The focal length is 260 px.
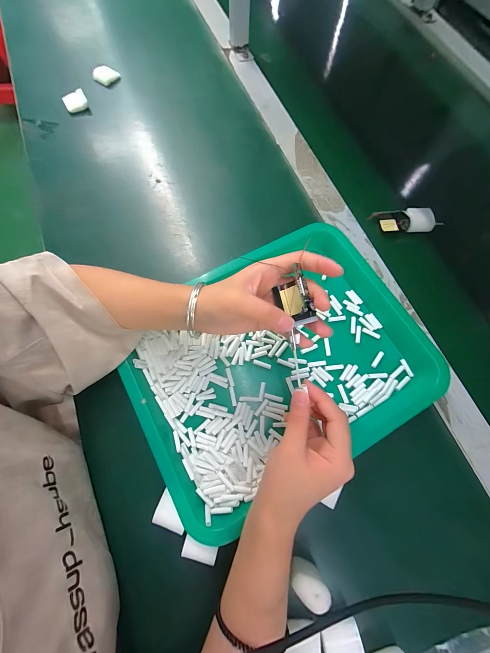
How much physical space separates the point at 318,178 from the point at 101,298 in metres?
0.38

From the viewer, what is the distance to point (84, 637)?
18.2 centimetres

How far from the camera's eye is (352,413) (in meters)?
0.30

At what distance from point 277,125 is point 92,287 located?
427 millimetres

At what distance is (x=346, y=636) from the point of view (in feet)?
0.76

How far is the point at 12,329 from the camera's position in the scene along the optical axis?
0.23m

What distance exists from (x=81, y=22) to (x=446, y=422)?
99.5 centimetres

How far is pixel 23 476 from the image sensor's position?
0.20 meters

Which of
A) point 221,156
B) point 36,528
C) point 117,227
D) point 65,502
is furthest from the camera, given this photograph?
point 221,156

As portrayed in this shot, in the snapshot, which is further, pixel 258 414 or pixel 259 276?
pixel 258 414

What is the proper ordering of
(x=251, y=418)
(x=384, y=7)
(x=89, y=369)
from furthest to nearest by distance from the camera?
(x=384, y=7), (x=251, y=418), (x=89, y=369)

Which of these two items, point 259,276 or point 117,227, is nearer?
point 259,276

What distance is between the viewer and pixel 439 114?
2.379ft

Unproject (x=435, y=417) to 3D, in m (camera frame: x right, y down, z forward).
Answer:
(0.269, 0.129, 0.369)

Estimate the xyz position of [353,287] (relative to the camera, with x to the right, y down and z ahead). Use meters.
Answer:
(0.147, -0.053, 0.355)

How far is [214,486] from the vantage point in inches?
10.49

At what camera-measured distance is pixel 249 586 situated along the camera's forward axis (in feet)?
0.69

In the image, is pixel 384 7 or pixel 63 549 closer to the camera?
pixel 63 549

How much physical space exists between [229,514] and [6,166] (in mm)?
2034

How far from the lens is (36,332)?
0.24 metres

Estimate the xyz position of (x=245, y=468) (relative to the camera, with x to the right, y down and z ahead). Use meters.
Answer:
(0.000, 0.150, 0.274)

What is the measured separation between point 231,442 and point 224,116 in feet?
1.71

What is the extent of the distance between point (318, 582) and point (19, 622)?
0.722ft
